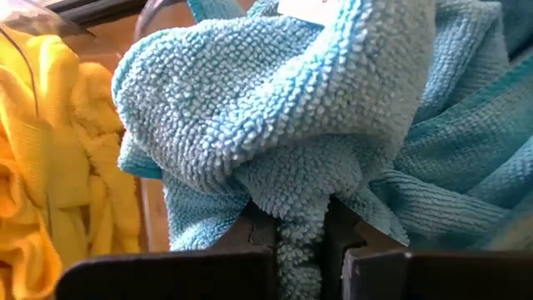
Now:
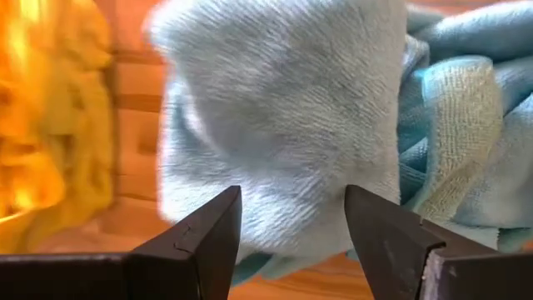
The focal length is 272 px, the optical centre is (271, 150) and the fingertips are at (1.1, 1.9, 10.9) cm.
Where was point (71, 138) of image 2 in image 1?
[88, 209]
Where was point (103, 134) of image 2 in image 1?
[127, 197]
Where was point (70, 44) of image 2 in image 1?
[79, 111]
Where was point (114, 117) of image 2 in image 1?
[136, 177]
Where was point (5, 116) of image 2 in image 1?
[4, 195]
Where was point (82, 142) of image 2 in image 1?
[100, 211]
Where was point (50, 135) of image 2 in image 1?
[61, 209]
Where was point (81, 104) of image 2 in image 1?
[96, 170]
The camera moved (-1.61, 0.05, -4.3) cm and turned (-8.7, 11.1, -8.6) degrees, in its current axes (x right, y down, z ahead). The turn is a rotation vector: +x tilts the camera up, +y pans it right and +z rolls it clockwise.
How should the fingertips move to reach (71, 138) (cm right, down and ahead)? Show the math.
In image 1: (88, 209)
Lens distortion: small
With the camera's turn undone = (88, 209) rotated by (8.7, -11.1, 8.6) degrees = (-2, 137)
Parallax in x = -2 - 71 = -73 px
Pixels from centre = -2 - 271 = -273 px
Depth = (focal length * move right - pixels from centre * move ahead) / parallax = (272 * (-1.61) - (-273) * (-4.3)) / (-73) = (-437.92 - 1173.9) / (-73) = -1611.82 / (-73) = 22.1 cm
Right of the camera: about -16.5 cm
Down from the camera: about -1.0 cm
From the fingertips = (right, down, depth) - fingertips = (-16.5, -1.0, 22.1) - (1.1, 1.9, 10.9) = (-17.6, -2.9, 11.2) cm
If I closed now, would that point be between the fingertips? no
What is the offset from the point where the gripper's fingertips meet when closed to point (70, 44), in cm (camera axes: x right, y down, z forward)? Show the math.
In image 1: (79, 111)
Lens distortion: small
With the camera's turn undone = (79, 111) rotated by (8.7, -11.1, 8.6) degrees = (-12, 16)
Parallax in x = -12 - 70 = -82 px
Pixels from centre = -12 - 271 = -283 px
Depth = (focal length * move right - pixels from centre * move ahead) / parallax = (272 * (-1.61) - (-283) * (-4.3)) / (-82) = (-437.92 - 1216.9) / (-82) = -1654.82 / (-82) = 20.2 cm
Right of the camera: about -15.1 cm
Down from the camera: about -8.0 cm
From the fingertips = (right, down, depth) - fingertips = (-15.1, -8.0, 20.2) - (1.1, 1.9, 10.9) = (-16.2, -9.9, 9.3) cm
If I closed now, would that point be between the fingertips? no
